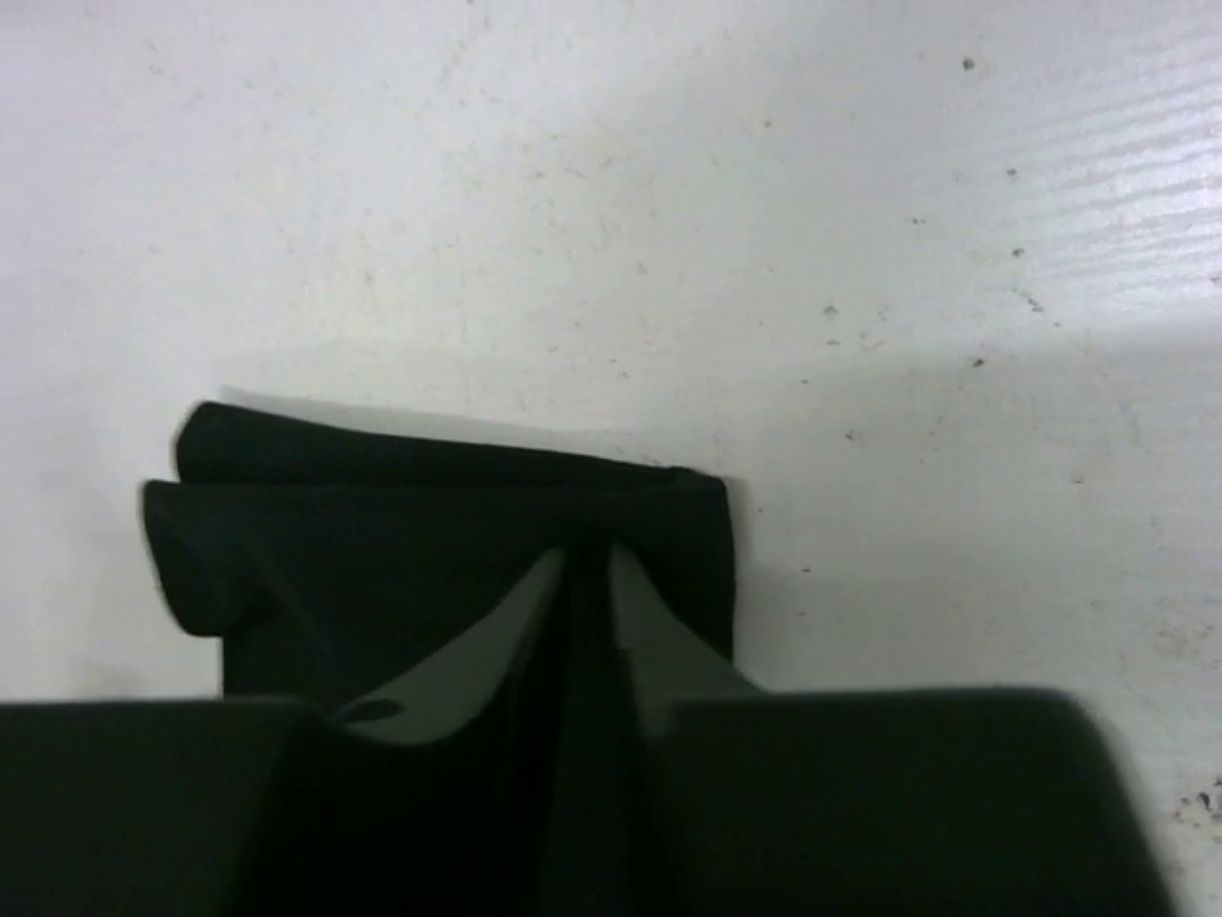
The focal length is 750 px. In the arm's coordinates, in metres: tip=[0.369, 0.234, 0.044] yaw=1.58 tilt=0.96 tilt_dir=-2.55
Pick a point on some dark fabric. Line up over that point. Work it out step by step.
Dark fabric: at (384, 535)
Spot straight below the gripper: (651, 543)
Offset right in the image ~ -0.068 m
Offset up in the image ~ -0.002 m
Image right, in the arm's axes = (cos(yaw), sin(yaw)) = (cos(1.58), sin(1.58)) = (-0.009, 1.000)
Image up, in the arm's axes = (-sin(yaw), cos(yaw)) = (-1.000, -0.009)
Move = offset right * image right + offset up * image up = -0.068 * (-0.009, 1.000) + (-0.002) * (-1.000, -0.009) = (0.003, -0.068) m
Goal = tip + move = (0.369, 0.234) + (0.003, -0.068) = (0.372, 0.166) m
Distance to move = sqrt(0.003**2 + (-0.068)**2) = 0.068 m
Lined up before moving (within 0.02 m)? 0.068 >= 0.02, so no
